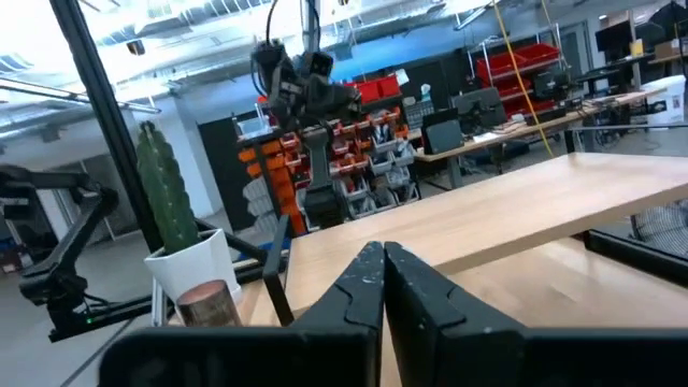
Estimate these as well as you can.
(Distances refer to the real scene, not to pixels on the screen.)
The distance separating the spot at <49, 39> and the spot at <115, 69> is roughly 0.94 m.
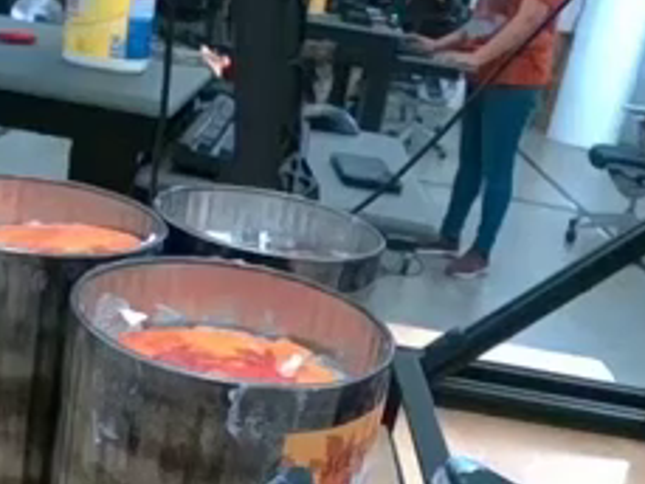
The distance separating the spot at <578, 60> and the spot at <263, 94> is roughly 4.88 m.
